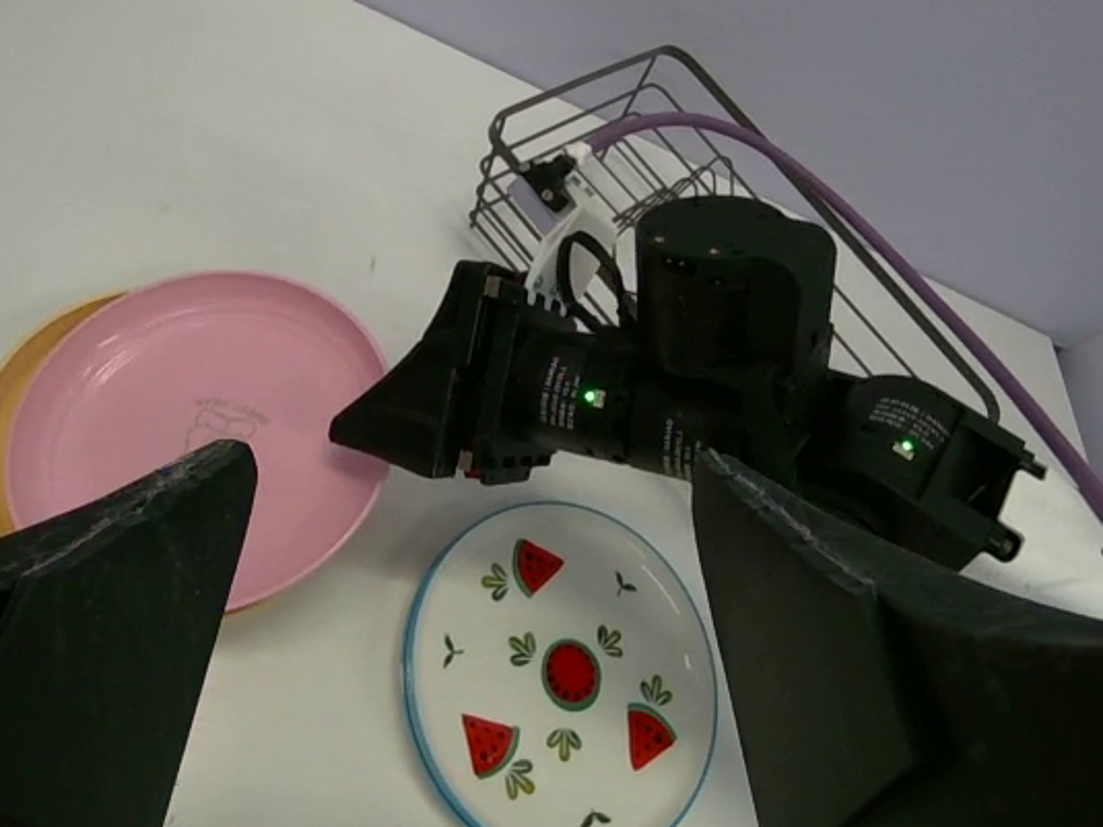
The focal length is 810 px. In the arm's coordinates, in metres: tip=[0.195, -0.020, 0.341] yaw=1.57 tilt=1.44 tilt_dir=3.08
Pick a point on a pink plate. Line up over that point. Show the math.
Pink plate: at (192, 361)
Where the gripper would land: (199, 712)
Offset right in the image ~ -0.041 m
Offset up in the image ~ 0.188 m
Image right, in the arm's axes = (cos(yaw), sin(yaw)) = (cos(1.57), sin(1.57)) = (0.001, 1.000)
Image up, in the arm's axes = (-sin(yaw), cos(yaw)) = (-1.000, 0.001)
Move = offset right * image right + offset up * image up = -0.041 * (0.001, 1.000) + 0.188 * (-1.000, 0.001) = (-0.188, -0.041) m
Target = tip + move = (0.195, -0.020) + (-0.188, -0.041) = (0.007, -0.061) m
Length of the move = sqrt((-0.188)**2 + (-0.041)**2) = 0.192 m
Lined up before moving (within 0.02 m)? 0.192 >= 0.02, so no
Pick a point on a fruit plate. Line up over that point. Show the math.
Fruit plate: at (557, 654)
Where the gripper would land: (199, 712)
Offset right in the image ~ 0.203 m
Offset up in the image ~ 0.048 m
Image right, in the arm's axes = (cos(yaw), sin(yaw)) = (cos(1.57), sin(1.57)) = (0.001, 1.000)
Image up, in the arm's axes = (-sin(yaw), cos(yaw)) = (-1.000, 0.001)
Move = offset right * image right + offset up * image up = 0.203 * (0.001, 1.000) + 0.048 * (-1.000, 0.001) = (-0.048, 0.203) m
Target = tip + move = (0.195, -0.020) + (-0.048, 0.203) = (0.147, 0.183) m
Length of the move = sqrt((-0.048)**2 + 0.203**2) = 0.209 m
Lined up before moving (within 0.02 m)? 0.209 >= 0.02, so no
